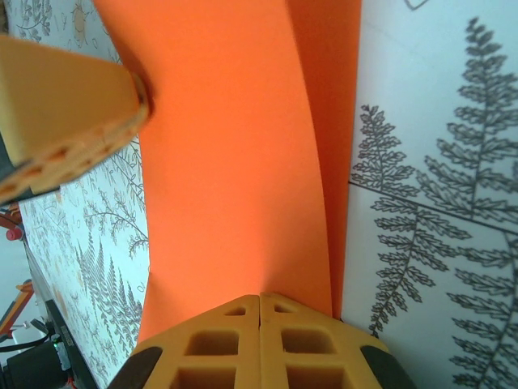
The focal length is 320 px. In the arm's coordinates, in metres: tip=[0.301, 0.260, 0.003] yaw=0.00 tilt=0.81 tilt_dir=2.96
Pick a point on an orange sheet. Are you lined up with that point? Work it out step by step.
Orange sheet: at (232, 184)
Where the gripper would land if lowered vertically: (265, 307)
Offset right in the image ≈ -0.012 m
Offset up in the image ≈ 0.035 m
Image right, in the arm's axes = (cos(yaw), sin(yaw)) = (cos(0.00), sin(0.00)) = (1.000, 0.000)
Image up, in the arm's axes = (-sin(yaw), cos(yaw)) = (0.000, 1.000)
Move = offset right × image right + offset up × image up = -0.012 × (1.000, 0.000) + 0.035 × (0.000, 1.000) = (-0.012, 0.035) m
Goal = tip + move = (0.301, 0.260) + (-0.012, 0.035) = (0.289, 0.295) m
Length of the move = √((-0.012)² + 0.035²) = 0.037 m
Lined up (within 0.02 m)? 0.037 ≥ 0.02, so no
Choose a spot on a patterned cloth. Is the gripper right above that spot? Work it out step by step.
Patterned cloth: at (87, 230)
Where the gripper would land if lowered vertically: (265, 307)
Offset right in the image ≈ -0.182 m
Offset up in the image ≈ -0.036 m (as if seen from straight overhead; perspective puts the point's pixel above the landing spot)
Image right, in the arm's axes = (cos(yaw), sin(yaw)) = (cos(0.00), sin(0.00)) = (1.000, 0.000)
Image up, in the arm's axes = (-sin(yaw), cos(yaw)) = (0.000, 1.000)
Move = offset right × image right + offset up × image up = -0.182 × (1.000, 0.000) + (-0.036) × (0.000, 1.000) = (-0.182, -0.036) m
Goal = tip + move = (0.301, 0.260) + (-0.182, -0.036) = (0.119, 0.224) m
Length of the move = √((-0.182)² + (-0.036)²) = 0.186 m
Lined up (within 0.02 m)? 0.186 ≥ 0.02, so no
